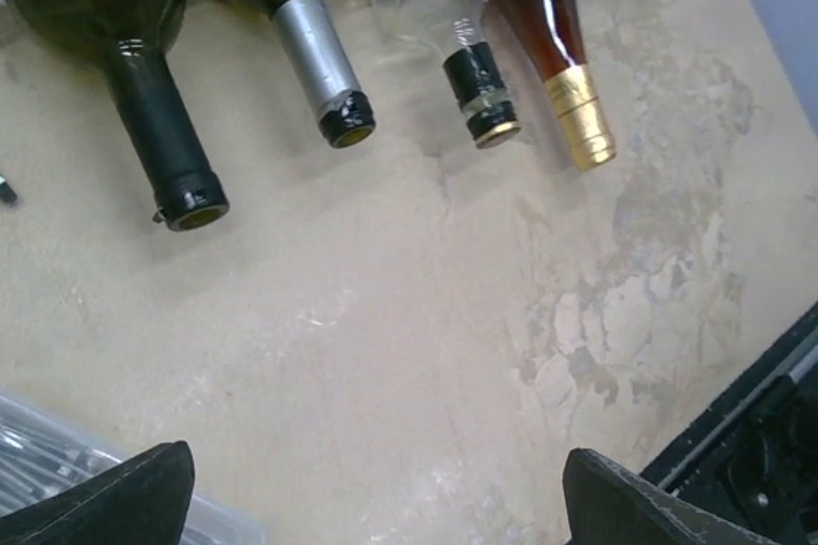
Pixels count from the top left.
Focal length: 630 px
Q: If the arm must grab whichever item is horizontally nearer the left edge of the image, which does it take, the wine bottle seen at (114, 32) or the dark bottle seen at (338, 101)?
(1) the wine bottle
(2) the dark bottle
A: 1
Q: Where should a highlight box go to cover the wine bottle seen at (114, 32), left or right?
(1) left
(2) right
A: 1
